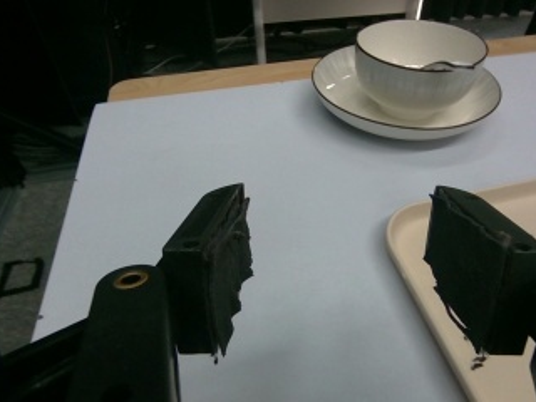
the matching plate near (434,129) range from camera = 0.295m
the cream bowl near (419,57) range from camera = 0.366m
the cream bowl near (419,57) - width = 0.101m
